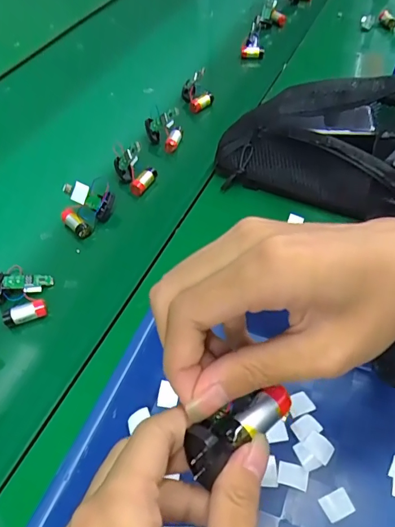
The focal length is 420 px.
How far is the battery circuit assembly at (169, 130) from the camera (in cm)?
52.6
